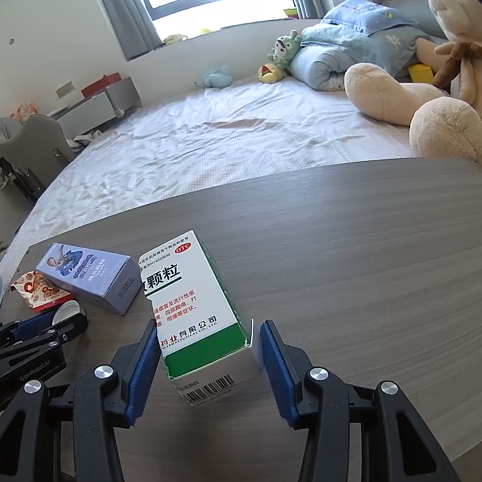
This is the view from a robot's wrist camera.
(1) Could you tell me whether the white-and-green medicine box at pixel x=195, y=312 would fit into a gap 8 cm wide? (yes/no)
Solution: yes
